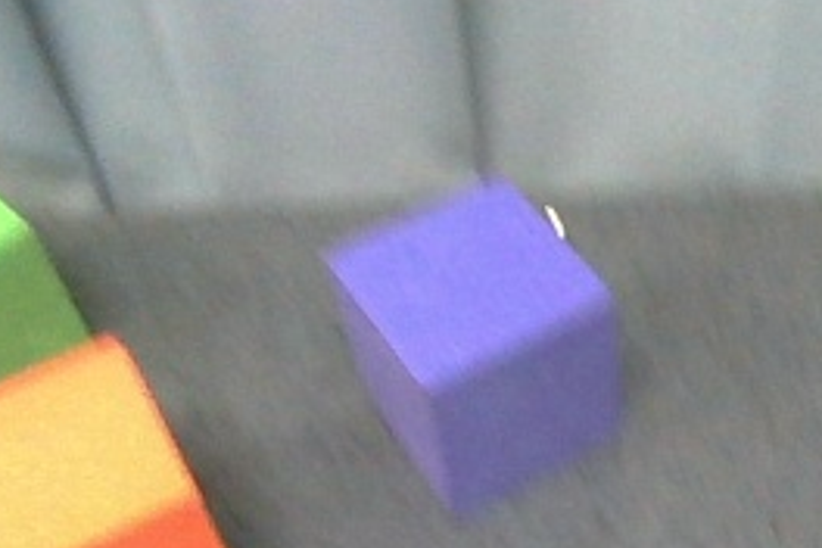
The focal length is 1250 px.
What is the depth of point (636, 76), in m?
0.421
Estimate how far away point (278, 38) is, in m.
0.399
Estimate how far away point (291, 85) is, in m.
0.415
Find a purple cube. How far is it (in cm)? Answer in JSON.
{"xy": [481, 325], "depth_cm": 33.6}
